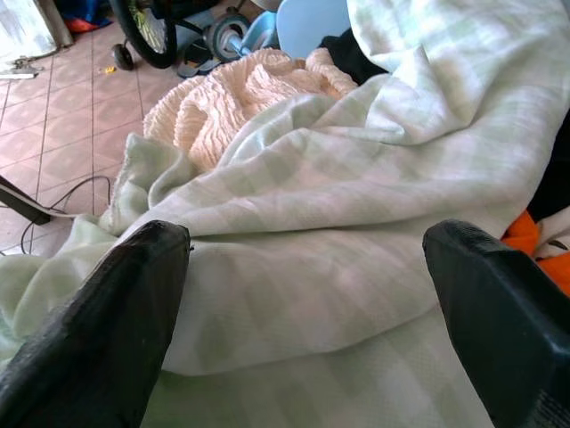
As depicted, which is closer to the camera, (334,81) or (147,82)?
(334,81)

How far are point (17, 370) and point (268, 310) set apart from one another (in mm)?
64

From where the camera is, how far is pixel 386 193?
139 mm

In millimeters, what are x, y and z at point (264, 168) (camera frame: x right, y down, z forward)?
(-9, -18, 153)

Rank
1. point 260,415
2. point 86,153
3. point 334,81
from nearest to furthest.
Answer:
point 260,415
point 334,81
point 86,153

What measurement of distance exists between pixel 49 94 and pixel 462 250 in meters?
1.62

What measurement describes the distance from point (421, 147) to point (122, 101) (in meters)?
1.28

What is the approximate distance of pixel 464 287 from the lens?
0.267 ft

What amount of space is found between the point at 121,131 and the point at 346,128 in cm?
114.2

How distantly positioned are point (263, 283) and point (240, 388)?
0.105ft

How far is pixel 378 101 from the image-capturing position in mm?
190

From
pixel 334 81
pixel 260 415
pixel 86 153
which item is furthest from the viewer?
pixel 86 153

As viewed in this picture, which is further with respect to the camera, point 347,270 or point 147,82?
point 147,82

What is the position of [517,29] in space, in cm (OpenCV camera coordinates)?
(13.0, -10.1, 20.1)

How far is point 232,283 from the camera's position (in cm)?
10.7

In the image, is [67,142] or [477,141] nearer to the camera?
[477,141]

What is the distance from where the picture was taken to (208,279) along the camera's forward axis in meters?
0.10

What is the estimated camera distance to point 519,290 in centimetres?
6.4

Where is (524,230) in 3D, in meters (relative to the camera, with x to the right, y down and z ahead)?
(0.112, 0.010, 0.169)

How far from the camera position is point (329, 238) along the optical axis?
0.13 m

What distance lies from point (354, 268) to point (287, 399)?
45 mm

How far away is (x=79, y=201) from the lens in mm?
1046

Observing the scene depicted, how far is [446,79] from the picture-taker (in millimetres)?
189
